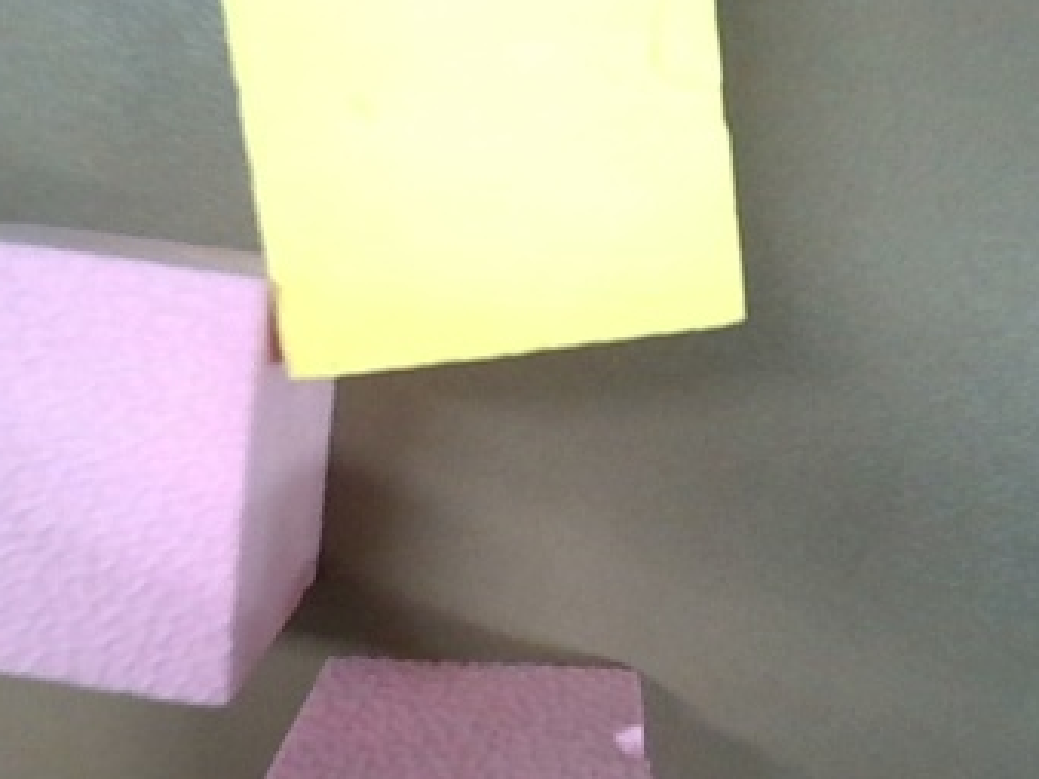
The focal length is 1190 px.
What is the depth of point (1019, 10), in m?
0.19
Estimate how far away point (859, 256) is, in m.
0.20
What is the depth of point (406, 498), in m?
0.22
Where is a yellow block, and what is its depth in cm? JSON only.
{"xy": [470, 19], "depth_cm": 14.2}
